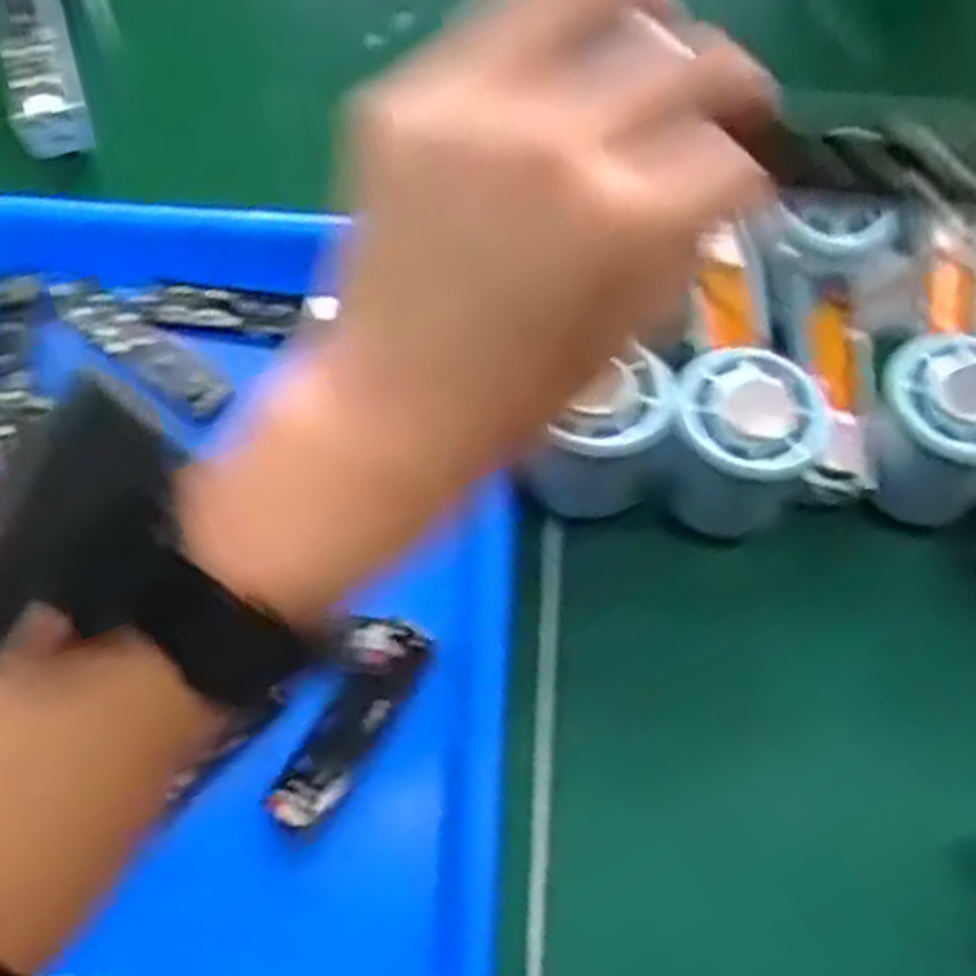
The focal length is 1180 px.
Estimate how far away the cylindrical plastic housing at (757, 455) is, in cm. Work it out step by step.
Opposite edges: (746, 347), (746, 538)
Physical size ≈ 7.6 cm
Apparent size = 538 - 347 = 191 px
Distance from the camera = focal length × physical size / apparent size = 1180 × 7.6 / 191 = 47.0 cm
